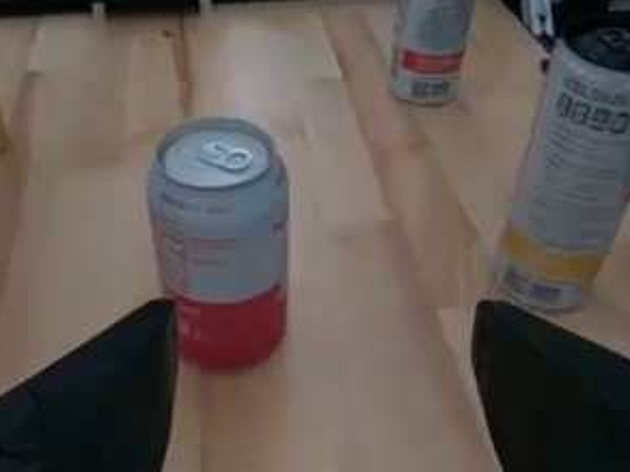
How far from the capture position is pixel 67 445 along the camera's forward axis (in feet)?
0.202

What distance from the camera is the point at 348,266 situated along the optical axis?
1.434ft

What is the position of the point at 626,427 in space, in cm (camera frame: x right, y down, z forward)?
(3.1, 1.9, 7.1)

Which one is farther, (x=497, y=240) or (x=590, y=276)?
(x=497, y=240)

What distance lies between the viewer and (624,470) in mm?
72

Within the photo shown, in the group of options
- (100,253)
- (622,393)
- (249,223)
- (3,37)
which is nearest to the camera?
(622,393)

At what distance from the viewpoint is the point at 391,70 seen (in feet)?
1.908

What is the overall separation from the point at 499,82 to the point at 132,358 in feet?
1.902

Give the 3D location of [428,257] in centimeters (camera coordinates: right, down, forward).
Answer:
(7.0, 1.3, 44.5)

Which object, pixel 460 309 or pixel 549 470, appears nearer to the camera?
pixel 549 470

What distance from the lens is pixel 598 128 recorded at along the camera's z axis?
0.325 m

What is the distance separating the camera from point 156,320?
0.311ft

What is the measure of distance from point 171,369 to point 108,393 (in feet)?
0.086

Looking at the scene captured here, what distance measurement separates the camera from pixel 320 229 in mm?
460

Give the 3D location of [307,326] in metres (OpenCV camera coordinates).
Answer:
(-0.005, 0.051, 0.400)

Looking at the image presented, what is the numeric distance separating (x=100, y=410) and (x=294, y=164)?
17.70 inches

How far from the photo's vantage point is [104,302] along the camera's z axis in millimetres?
406

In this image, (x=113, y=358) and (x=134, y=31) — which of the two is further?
(x=134, y=31)

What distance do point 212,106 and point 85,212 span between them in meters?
0.155

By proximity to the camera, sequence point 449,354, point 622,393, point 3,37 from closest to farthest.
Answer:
point 622,393 < point 449,354 < point 3,37

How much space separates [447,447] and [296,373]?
85mm

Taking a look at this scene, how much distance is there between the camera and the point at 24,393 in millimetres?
71

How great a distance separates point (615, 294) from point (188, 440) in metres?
0.264
